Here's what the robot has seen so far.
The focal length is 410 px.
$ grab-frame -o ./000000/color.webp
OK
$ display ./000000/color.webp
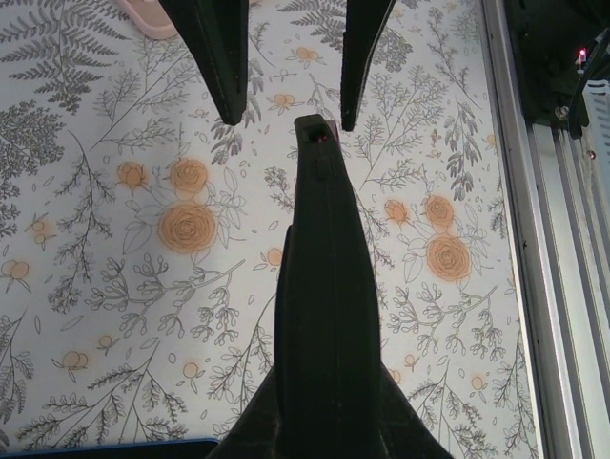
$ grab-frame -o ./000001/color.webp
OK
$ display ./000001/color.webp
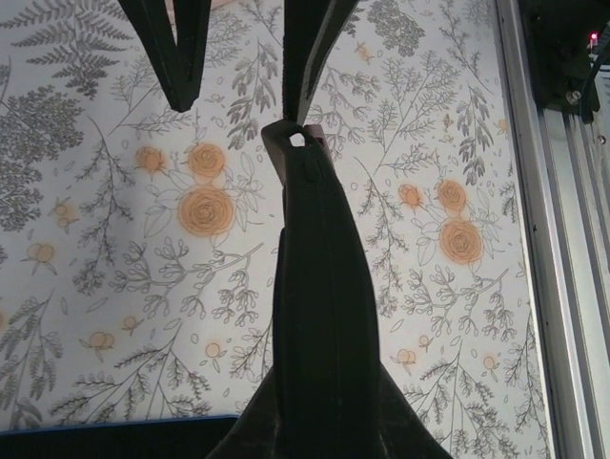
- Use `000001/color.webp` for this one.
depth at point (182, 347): 0.266 metres
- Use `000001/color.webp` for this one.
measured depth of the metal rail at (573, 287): 0.340 metres
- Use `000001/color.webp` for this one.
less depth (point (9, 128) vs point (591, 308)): point (9, 128)
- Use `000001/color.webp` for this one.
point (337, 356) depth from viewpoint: 0.064 metres
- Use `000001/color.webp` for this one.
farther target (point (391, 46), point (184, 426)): point (391, 46)
